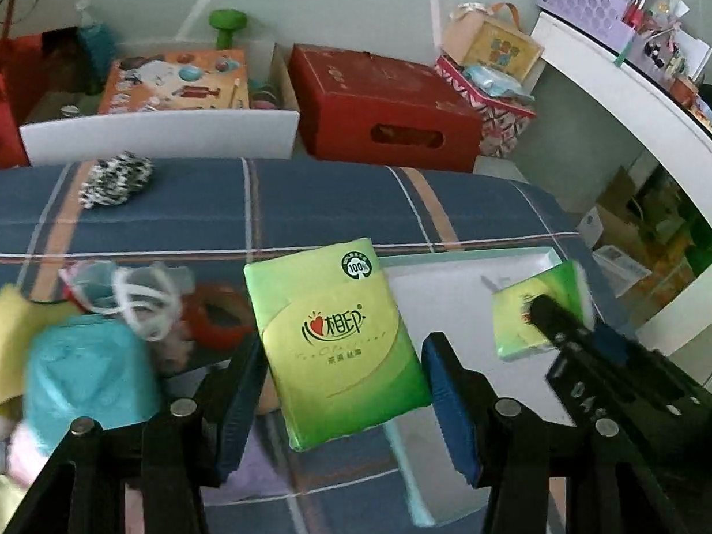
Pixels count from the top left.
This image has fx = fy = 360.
**Estimate the green tissue pack's real width, not how big it looks in the image. Tell me briefly.**
About 45 millimeters.

**Which lies at a shorter distance from the camera: the blue plaid cover or the teal pouch? Answer in a sentence.**
The teal pouch is closest.

**How far is the green tissue pack seen at (341, 343) from the teal pouch seen at (83, 372)? Tell me briefly.**
Best guess: 149 millimeters.

